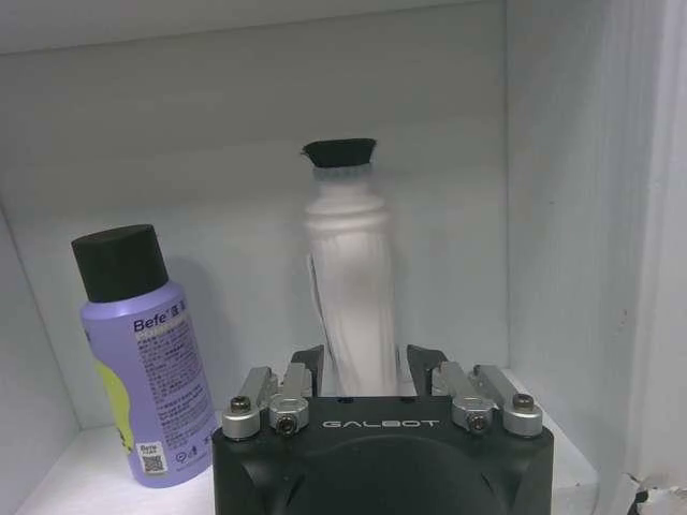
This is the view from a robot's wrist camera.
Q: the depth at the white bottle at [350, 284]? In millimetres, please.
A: around 188mm
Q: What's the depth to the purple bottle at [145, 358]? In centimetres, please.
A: around 18.5cm
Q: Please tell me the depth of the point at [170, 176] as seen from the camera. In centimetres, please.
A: around 22.2cm
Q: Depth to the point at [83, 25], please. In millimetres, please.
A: around 169mm
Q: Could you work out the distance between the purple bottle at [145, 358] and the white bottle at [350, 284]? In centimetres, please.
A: around 9.6cm
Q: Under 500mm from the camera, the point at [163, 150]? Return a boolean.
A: true
